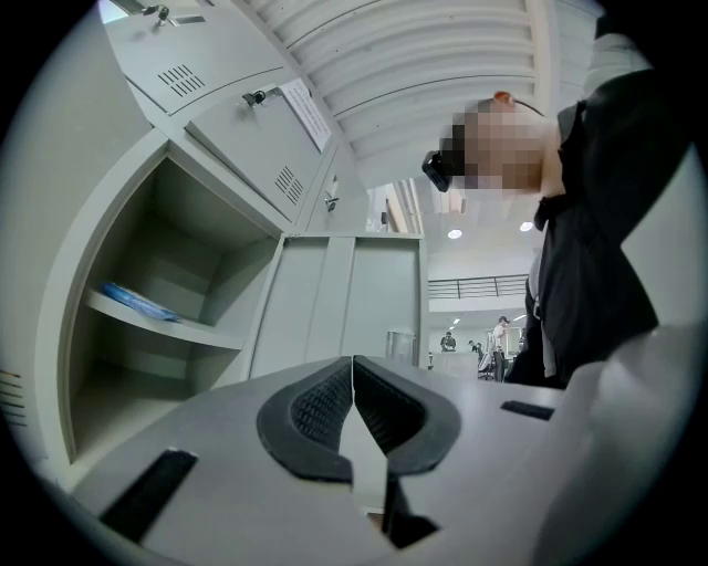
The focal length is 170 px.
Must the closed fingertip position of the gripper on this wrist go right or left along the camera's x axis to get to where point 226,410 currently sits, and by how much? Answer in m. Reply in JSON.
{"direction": "left", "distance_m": 0.058}

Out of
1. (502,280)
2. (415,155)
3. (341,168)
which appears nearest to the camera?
(341,168)

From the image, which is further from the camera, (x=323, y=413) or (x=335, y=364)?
(x=335, y=364)

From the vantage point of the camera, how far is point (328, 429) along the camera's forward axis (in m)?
0.07

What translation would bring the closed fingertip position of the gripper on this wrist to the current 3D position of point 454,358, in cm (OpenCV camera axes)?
(102.0, 74.7, 134.8)

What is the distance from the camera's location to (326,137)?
0.44m

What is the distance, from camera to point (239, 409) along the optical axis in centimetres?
4.9

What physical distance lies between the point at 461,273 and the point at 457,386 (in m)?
6.92

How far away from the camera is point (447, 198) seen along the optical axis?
408.8 centimetres

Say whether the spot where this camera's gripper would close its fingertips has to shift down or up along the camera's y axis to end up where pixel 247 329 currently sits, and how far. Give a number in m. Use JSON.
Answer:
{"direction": "down", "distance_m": 0.046}

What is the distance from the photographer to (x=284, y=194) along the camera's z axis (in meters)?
0.30

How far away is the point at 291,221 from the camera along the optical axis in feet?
1.06

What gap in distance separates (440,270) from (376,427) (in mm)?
6938

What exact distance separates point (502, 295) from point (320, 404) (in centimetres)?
738.3

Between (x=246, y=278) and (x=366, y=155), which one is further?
(x=366, y=155)

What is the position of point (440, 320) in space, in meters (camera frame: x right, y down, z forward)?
(3.359, 1.525, 5.878)

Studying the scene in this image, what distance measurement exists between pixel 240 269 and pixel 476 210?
18.969 feet

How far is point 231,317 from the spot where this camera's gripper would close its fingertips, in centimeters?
37.1

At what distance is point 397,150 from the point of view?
138.6cm

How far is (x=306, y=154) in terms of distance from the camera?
0.36m

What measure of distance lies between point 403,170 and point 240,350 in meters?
1.78

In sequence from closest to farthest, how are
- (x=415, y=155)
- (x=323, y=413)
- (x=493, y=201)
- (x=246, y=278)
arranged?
1. (x=323, y=413)
2. (x=246, y=278)
3. (x=415, y=155)
4. (x=493, y=201)

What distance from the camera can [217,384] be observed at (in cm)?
26.2

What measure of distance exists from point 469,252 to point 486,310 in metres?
2.25

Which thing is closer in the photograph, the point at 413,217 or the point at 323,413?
the point at 323,413

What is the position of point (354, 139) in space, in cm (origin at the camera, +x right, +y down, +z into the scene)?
(1.4, -139.5, 136.5)

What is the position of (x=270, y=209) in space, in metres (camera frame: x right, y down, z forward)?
(-0.153, -0.131, 0.277)
